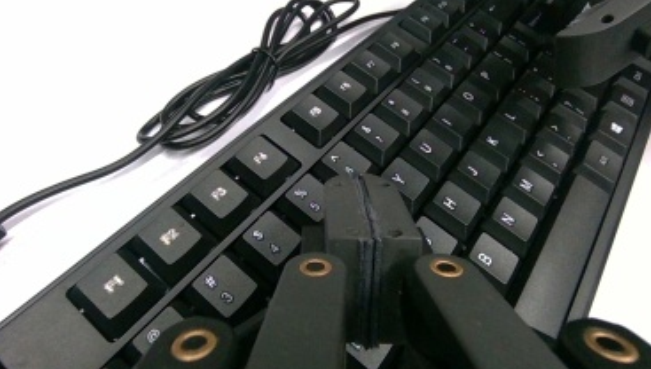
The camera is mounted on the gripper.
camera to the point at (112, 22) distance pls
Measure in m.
Looks like 0.186 m.
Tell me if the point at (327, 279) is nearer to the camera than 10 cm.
yep
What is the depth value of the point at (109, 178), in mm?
Its depth is about 142 mm.
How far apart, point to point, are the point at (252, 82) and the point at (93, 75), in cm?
Approximately 7.1 cm.
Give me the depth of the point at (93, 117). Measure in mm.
Depth: 155 mm.
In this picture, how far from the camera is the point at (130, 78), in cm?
16.8 cm from the camera.
